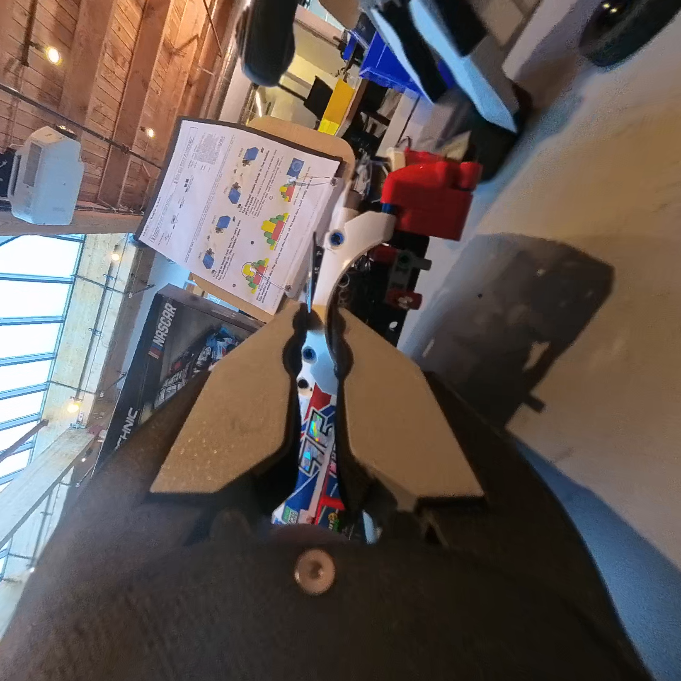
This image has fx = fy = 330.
Please compare the spot at column 582, row 295 and the spot at column 376, row 500 and say which is nearer to the camera.
Answer:
the spot at column 376, row 500
Let me know the depth of the spot at column 640, row 273.
Answer:
12.9 cm
I need to know which of the spot at column 384, row 59 and the spot at column 468, row 528 is farther from the camera.
Answer:
the spot at column 384, row 59
In this picture, how far from the camera is the spot at column 597, row 331?
Answer:
13.5 cm
What's the spatial distance between the spot at column 597, row 331 and the spot at column 595, row 520?
Answer:
6.7 cm
The spot at column 376, row 500 from the spot at column 582, row 295, distance?
Answer:
13.1 cm
how far away is the spot at column 595, row 520 from the camera in this shot
Answer:
11.2 cm
